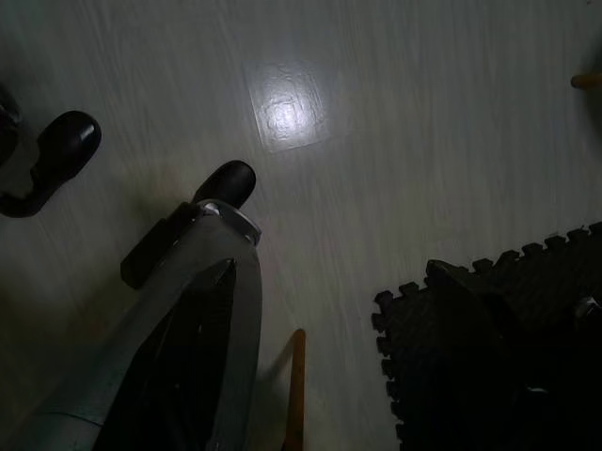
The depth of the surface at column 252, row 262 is 27.4 centimetres.
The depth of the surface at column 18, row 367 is 58.3 centimetres.
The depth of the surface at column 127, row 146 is 55.7 centimetres.
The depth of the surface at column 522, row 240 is 69.8 centimetres.
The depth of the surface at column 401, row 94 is 61.5 centimetres.
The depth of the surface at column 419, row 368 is 67.7 centimetres.
